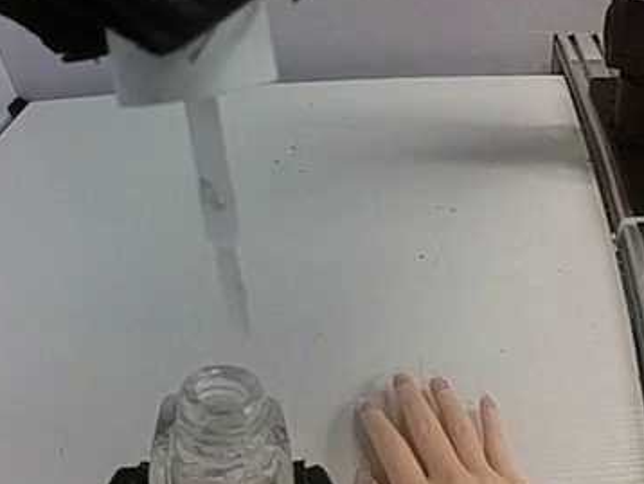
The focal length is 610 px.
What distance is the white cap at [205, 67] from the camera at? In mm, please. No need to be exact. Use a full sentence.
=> The white cap at [205, 67] has a depth from the camera of 50 mm.
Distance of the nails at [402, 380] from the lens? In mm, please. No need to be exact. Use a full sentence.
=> As far as I can tell, the nails at [402, 380] are 375 mm from the camera.
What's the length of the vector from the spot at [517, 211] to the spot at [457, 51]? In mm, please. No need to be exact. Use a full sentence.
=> The 3D distance between the spot at [517, 211] and the spot at [457, 51] comes to 268 mm.
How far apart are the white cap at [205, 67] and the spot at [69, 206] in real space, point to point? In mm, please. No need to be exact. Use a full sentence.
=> The vector from the white cap at [205, 67] to the spot at [69, 206] has a length of 586 mm.
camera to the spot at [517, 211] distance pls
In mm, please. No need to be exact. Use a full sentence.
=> The distance from the camera to the spot at [517, 211] is 492 mm.
